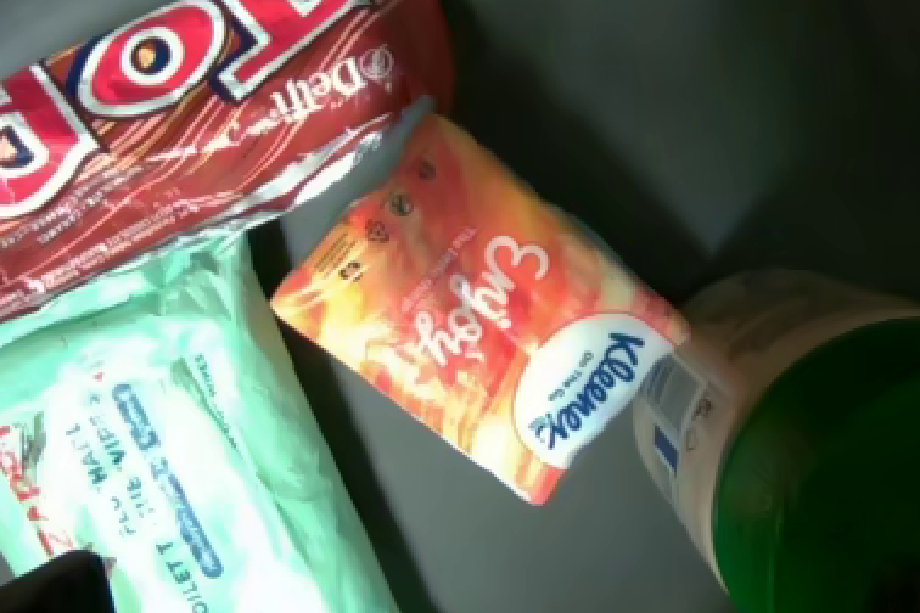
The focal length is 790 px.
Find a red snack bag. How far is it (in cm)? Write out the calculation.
Position in the image: (166, 135)
Edge pixels: (15, 75), (101, 271)
Size in the image = sqrt((101 - 15)^2 + (271 - 75)^2) = 214 px
Real size: about 4.2 cm
Depth = focal length * real size / size in the image = 790 * 4.2 / 214 = 15.5 cm
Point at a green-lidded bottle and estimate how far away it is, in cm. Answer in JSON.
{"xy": [874, 443], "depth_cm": 11.5}
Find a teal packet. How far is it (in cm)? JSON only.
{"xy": [113, 412], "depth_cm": 17.1}
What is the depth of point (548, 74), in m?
0.175
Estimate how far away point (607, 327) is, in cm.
16.5
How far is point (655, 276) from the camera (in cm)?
18.6
